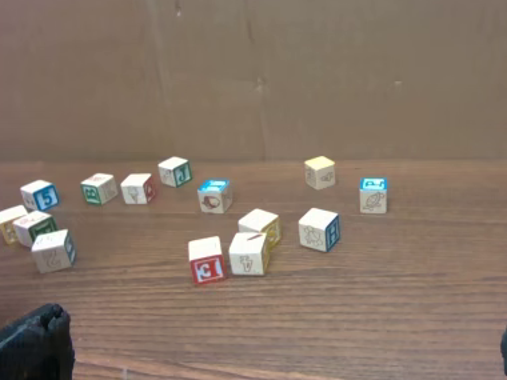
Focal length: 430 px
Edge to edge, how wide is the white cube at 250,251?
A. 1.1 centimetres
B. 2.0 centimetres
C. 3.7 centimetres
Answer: C
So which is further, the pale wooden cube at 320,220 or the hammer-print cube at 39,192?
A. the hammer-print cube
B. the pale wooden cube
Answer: A
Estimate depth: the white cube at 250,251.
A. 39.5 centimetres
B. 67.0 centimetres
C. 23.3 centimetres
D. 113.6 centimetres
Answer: A
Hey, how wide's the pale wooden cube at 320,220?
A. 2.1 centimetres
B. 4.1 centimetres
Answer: B
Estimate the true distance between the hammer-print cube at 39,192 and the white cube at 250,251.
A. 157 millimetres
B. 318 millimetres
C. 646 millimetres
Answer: B
